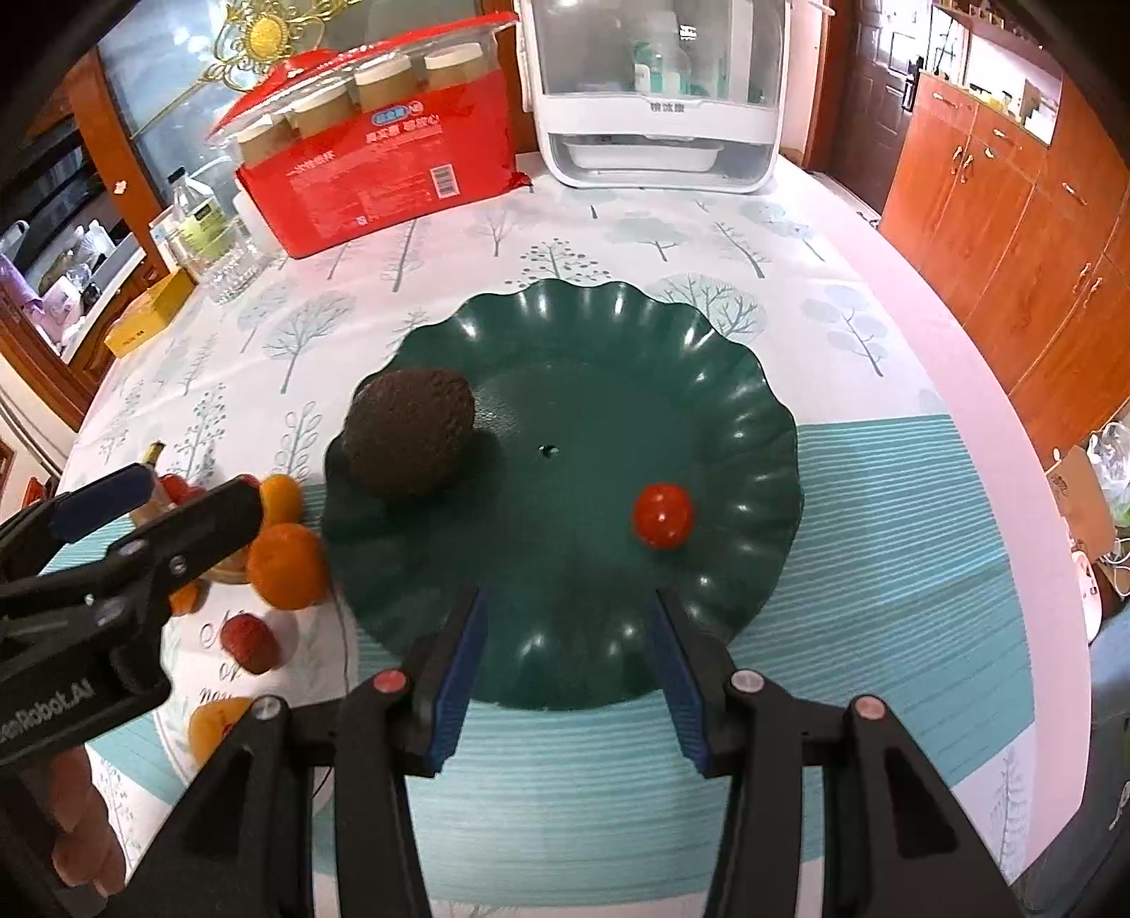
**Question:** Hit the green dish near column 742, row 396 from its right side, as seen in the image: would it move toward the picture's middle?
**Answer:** Yes

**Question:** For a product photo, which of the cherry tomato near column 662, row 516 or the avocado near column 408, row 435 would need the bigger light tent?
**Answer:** The avocado

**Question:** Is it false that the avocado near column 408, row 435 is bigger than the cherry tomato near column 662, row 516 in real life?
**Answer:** No

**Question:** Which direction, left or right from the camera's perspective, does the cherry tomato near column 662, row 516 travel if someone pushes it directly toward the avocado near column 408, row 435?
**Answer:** Left

